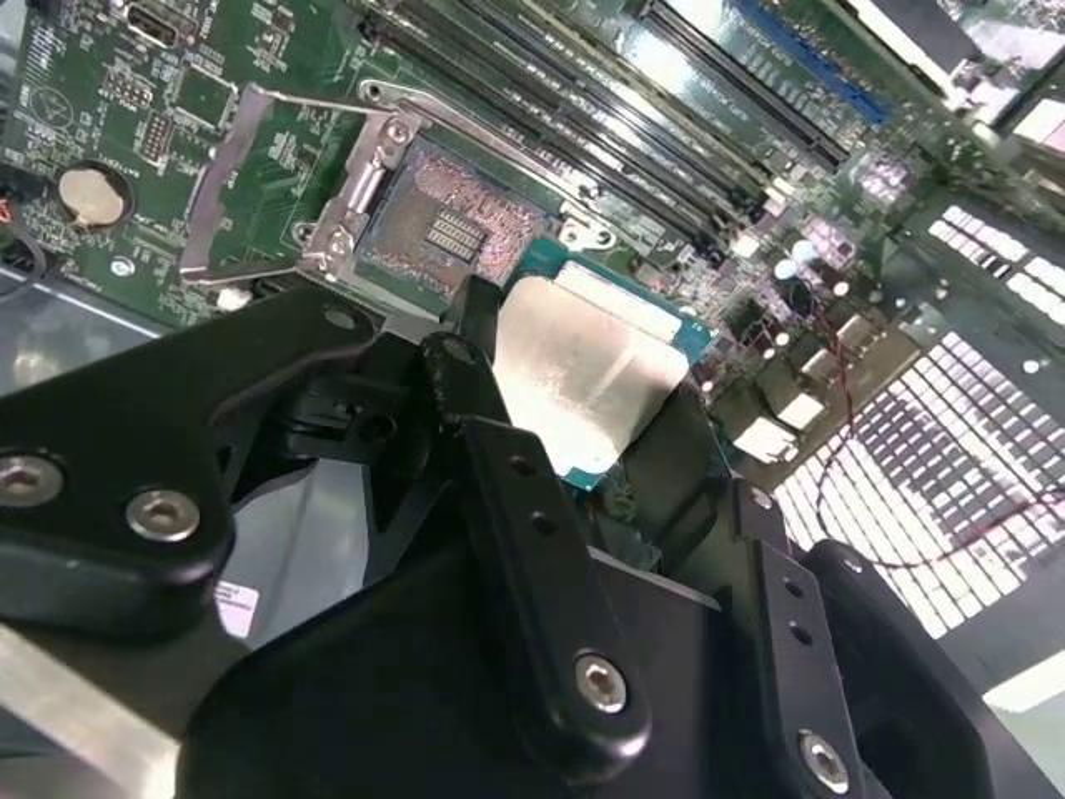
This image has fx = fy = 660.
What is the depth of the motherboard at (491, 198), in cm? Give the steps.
Actual size ≈ 33.2 cm
Endpoints: (42, 198), (1052, 198)
Size in the image = 1052 − 42 = 1010 px
Distance from the camera = focal length × actual size / size in the image = 660 × 33.2 / 1010 = 21.7 cm
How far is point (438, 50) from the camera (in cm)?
20.7
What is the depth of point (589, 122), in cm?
22.2
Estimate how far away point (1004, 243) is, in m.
0.21
